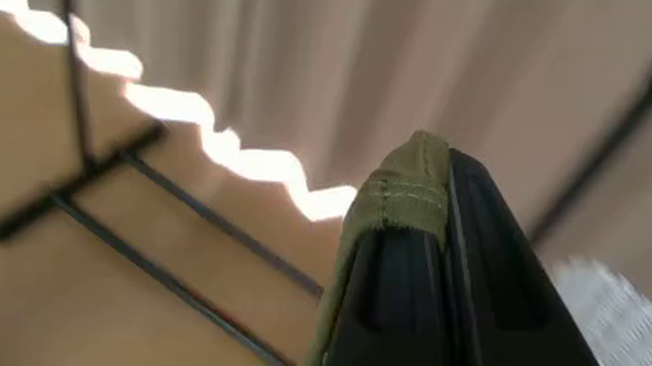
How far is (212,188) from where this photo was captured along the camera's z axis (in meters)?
1.082

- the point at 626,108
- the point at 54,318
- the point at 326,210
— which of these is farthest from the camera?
the point at 326,210

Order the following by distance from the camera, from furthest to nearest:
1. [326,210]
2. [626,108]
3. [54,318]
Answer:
[326,210], [54,318], [626,108]

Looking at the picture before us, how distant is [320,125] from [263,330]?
37.7cm

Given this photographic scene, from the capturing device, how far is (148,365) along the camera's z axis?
34.21 inches

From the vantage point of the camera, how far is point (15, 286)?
0.908 metres

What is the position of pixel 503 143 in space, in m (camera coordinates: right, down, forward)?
(0.286, -0.063, 0.849)

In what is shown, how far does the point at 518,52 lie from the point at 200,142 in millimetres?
667

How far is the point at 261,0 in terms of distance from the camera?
2.973 feet

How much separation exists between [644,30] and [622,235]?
34.4cm

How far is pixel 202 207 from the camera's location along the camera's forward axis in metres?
1.048

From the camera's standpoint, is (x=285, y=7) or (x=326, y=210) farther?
(x=326, y=210)

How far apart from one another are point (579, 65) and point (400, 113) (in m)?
0.303

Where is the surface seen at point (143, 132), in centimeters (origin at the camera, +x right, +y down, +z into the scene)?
(-35.5, -10.0, 113.2)

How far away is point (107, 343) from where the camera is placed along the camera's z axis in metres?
0.879

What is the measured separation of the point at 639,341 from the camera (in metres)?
0.622

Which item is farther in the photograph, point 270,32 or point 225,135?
point 225,135

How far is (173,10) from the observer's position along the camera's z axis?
101.5 centimetres

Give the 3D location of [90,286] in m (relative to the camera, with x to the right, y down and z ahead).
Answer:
(-0.375, 0.169, 0.929)

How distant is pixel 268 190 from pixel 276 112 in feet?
0.517

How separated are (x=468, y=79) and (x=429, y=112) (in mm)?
94

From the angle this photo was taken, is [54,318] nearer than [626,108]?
No

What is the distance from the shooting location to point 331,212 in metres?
1.094
